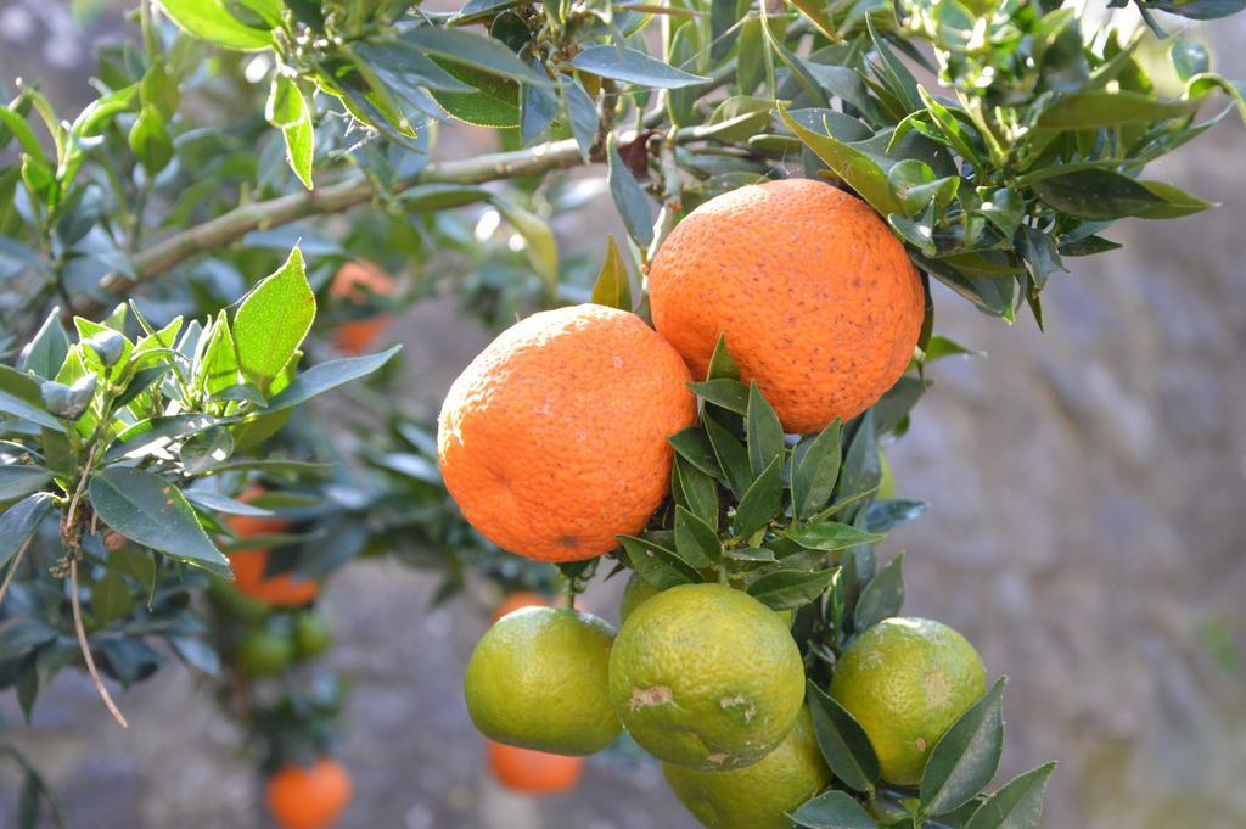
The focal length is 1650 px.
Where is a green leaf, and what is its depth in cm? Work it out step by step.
Location: (1111, 110)
Opposite edges: (1038, 119), (1197, 105)
Apparent size = √((1197 - 1038)² + (119 - 105)²) = 160 px
Actual size ≈ 2.9 cm
Distance = focal length · actual size / apparent size = 1650 · 2.9 / 160 = 29.9 cm
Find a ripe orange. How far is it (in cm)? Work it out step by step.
Location: (791, 296)
Opposite edges: (667, 239), (911, 353)
Apparent size = √((911 - 667)² + (353 - 239)²) = 269 px
Actual size ≈ 5.5 cm
Distance = focal length · actual size / apparent size = 1650 · 5.5 / 269 = 33.7 cm
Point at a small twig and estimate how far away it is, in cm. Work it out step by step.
Location: (88, 650)
Opposite edges: (69, 559), (122, 727)
Apparent size = √((122 - 69)² + (727 - 559)²) = 176 px
Actual size ≈ 3.7 cm
Distance = focal length · actual size / apparent size = 1650 · 3.7 / 176 = 34.7 cm
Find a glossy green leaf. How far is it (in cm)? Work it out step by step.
Location: (273, 321)
Opposite edges: (251, 381), (301, 251)
Apparent size = √((301 - 251)² + (381 - 251)²) = 139 px
Actual size ≈ 3.0 cm
Distance = focal length · actual size / apparent size = 1650 · 3.0 / 139 = 35.6 cm
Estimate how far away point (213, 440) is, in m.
0.360
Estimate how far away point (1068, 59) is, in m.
0.301
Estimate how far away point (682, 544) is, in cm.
34.4
